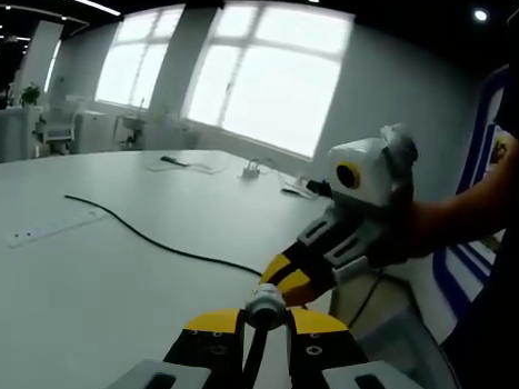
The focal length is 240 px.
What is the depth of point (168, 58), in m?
2.680
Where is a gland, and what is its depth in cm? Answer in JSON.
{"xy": [265, 308], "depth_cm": 10.7}
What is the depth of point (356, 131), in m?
2.166
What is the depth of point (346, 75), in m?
2.068
